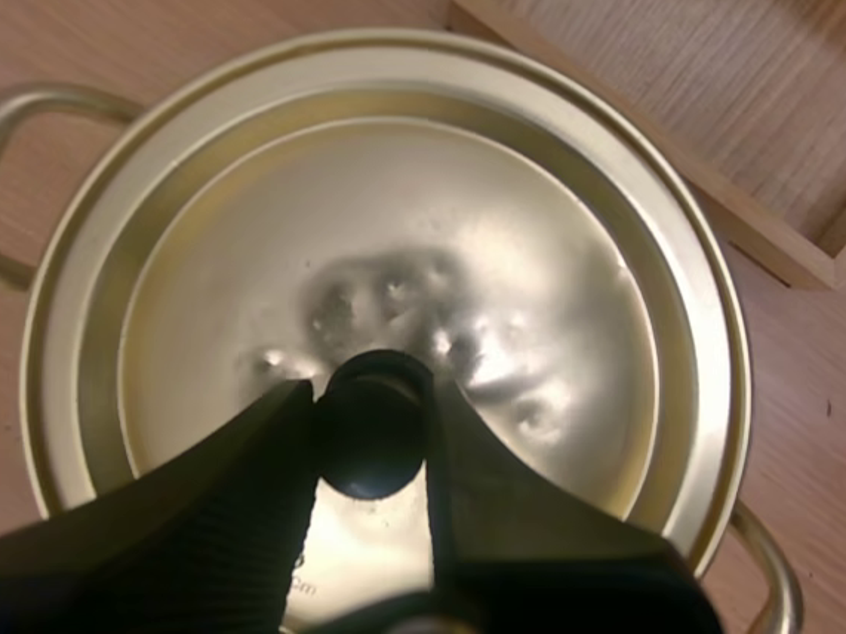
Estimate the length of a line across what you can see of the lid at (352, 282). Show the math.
Actual size ≈ 16.3 cm
Edges: (48, 254), (740, 318)
Apparent size = √((740 − 48)² + (318 − 254)²) = 695 px
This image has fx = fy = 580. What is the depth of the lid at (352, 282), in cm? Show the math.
Depth = focal length × actual size / apparent size = 580 × 16.3 / 695 = 13.6 cm
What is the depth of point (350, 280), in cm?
14.4
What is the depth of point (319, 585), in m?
0.143
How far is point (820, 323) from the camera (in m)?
0.216
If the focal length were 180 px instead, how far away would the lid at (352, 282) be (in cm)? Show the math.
Depth = focal length × actual size / apparent size = 180 × 16.3 / 695 = 4.2 cm
